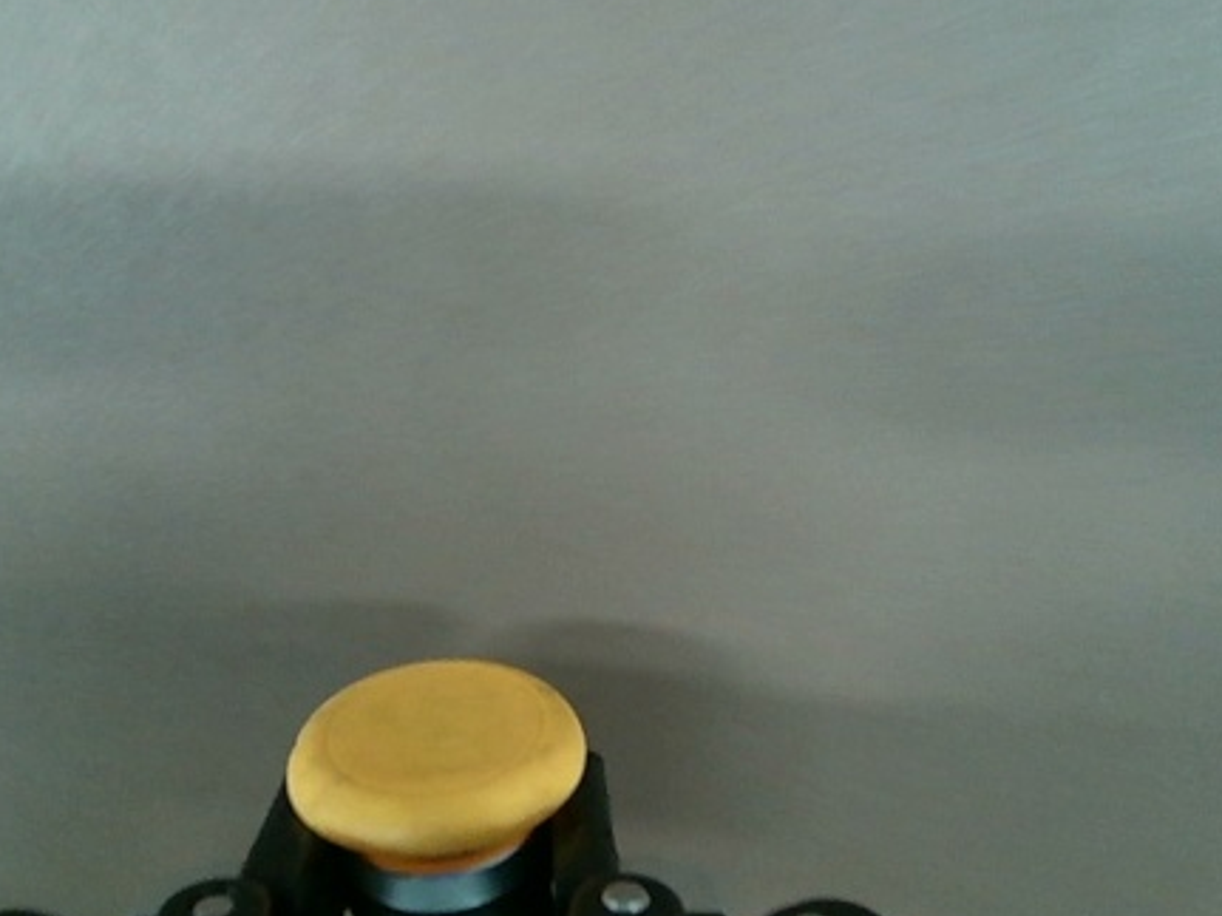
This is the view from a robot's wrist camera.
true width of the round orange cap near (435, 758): 3.8cm
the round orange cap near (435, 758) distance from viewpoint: 13.8cm
